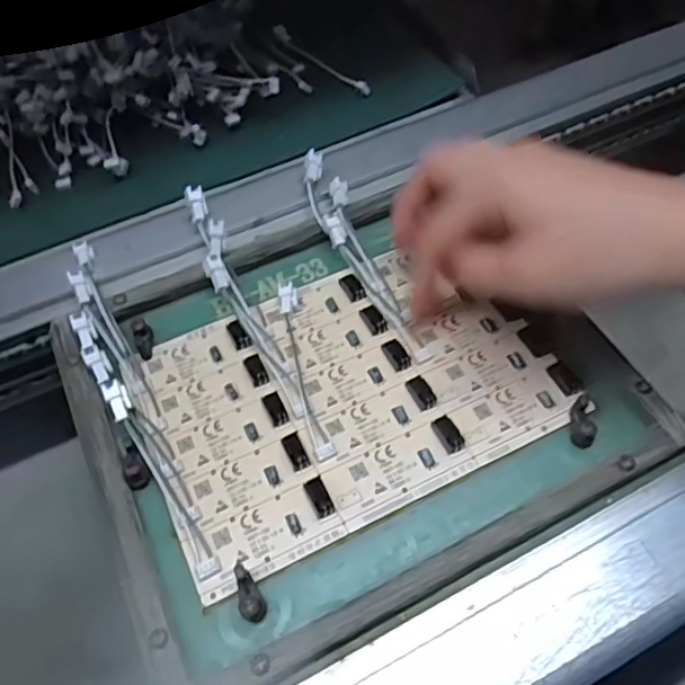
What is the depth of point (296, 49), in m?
0.441
